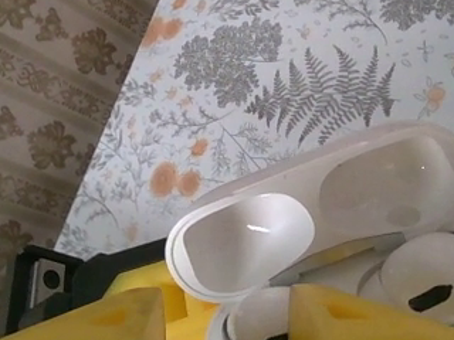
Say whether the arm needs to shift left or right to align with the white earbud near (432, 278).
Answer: right
